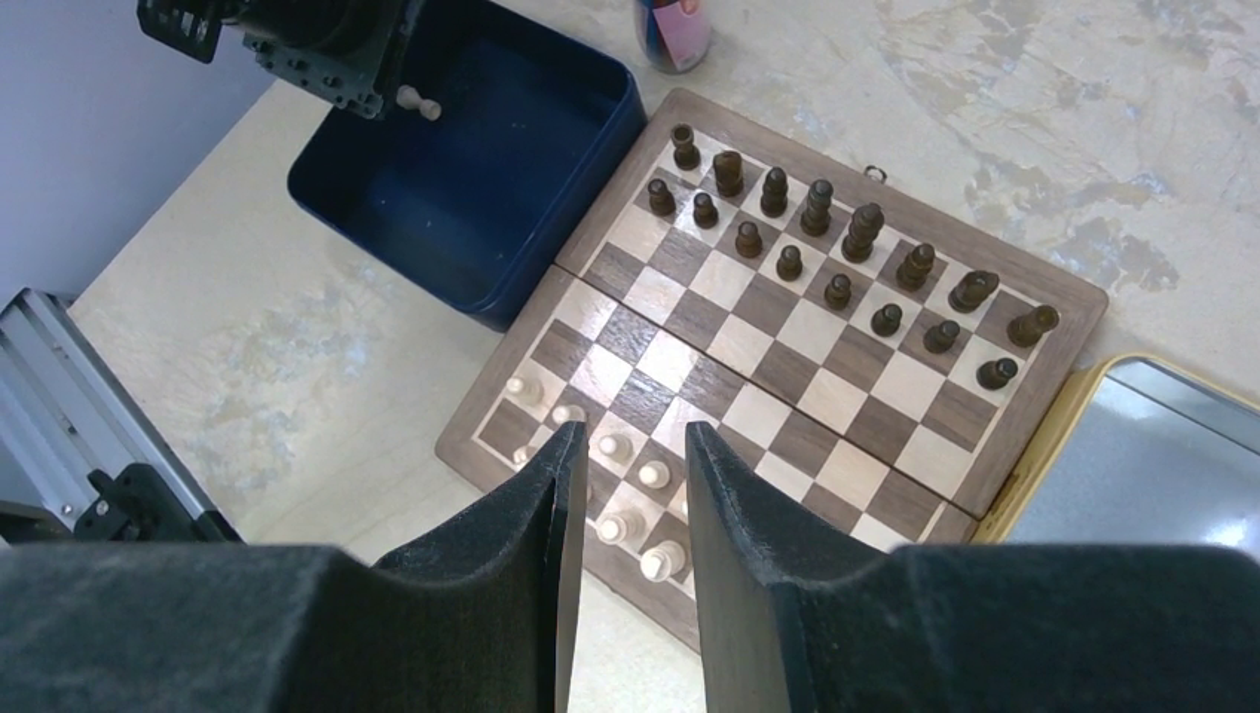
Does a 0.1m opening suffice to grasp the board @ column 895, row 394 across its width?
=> nope
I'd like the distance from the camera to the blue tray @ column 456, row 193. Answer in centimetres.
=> The camera is 46.2cm from the blue tray @ column 456, row 193.
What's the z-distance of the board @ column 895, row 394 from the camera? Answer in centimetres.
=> About 35.8cm from the camera.
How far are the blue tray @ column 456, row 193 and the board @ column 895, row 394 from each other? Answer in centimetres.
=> approx 32.5cm
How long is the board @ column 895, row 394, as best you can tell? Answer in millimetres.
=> My estimate is 284mm.
